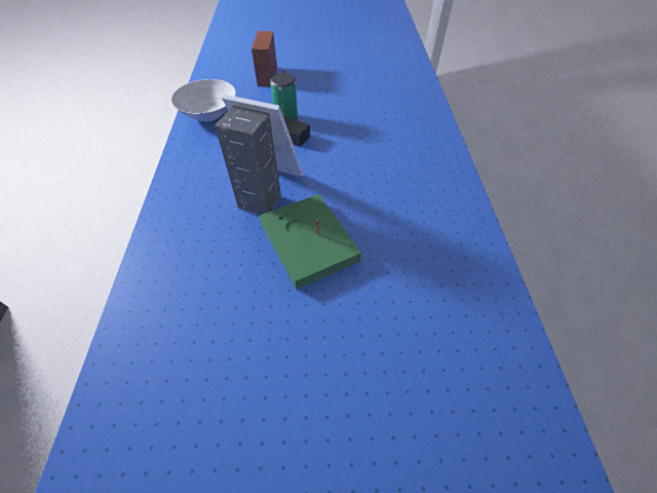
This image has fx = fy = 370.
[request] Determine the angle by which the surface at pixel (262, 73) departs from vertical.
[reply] 0 degrees
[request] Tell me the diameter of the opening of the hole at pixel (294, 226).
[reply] 37 millimetres
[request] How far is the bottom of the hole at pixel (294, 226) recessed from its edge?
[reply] 5 millimetres
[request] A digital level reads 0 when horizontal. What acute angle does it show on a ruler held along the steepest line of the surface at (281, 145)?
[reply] 70 degrees
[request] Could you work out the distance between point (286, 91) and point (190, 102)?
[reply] 318 millimetres
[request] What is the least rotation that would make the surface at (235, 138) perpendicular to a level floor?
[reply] 0 degrees
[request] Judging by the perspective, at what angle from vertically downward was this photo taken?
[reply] 38 degrees
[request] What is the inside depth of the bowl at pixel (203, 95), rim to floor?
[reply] 56 millimetres
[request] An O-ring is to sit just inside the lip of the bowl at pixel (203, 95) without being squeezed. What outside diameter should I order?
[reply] 174 millimetres
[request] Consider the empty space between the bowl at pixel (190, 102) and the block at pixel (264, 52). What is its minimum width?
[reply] 108 millimetres
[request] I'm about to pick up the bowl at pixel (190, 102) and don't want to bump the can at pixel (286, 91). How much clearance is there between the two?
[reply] 110 millimetres
